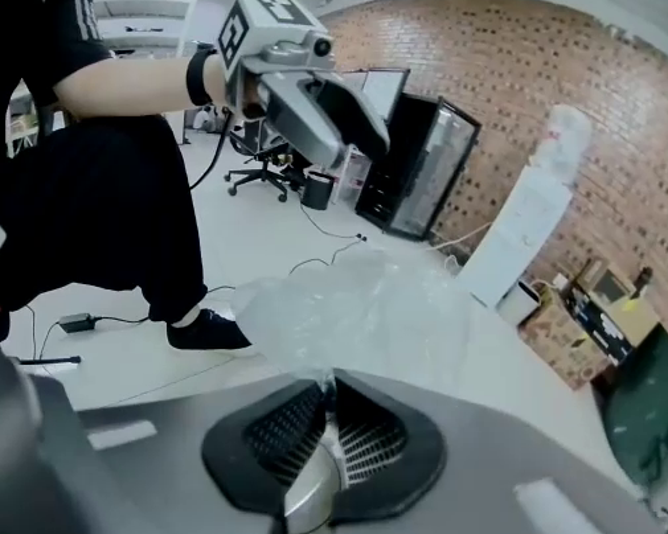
- point (x=439, y=229) camera range: 1.56 meters
- point (x=475, y=267) camera range: 1.09 meters
- point (x=393, y=210) camera range: 1.45 meters
- point (x=475, y=386) camera range: 0.60 meters
- point (x=425, y=159) camera range: 1.22 meters
- point (x=439, y=206) camera range: 1.45 meters
